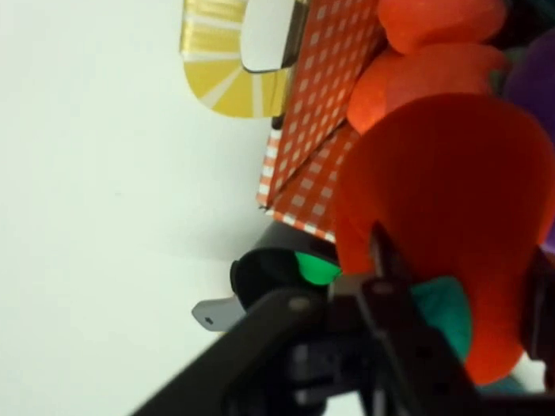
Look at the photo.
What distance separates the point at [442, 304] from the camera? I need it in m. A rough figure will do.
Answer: 0.13 metres
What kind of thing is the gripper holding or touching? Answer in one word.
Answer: Plush
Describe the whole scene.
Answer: A black gripper is at a rounded red-orange soft object, with more orange and purple soft objects behind it. Beside them are a red and white checkered box, a yellow and white striped curved piece, and a black container with something green inside. The surface around them is plain and pale.
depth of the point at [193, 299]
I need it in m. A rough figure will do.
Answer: 0.50 metres
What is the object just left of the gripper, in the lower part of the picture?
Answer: It is a round black container with a grey handle, like a small pot.
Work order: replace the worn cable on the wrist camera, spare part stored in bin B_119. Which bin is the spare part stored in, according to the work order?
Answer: The spare part is stored in bin B_119.
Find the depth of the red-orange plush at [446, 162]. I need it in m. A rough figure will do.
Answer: 0.15 metres
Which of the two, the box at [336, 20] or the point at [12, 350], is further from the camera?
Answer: The point at [12, 350]
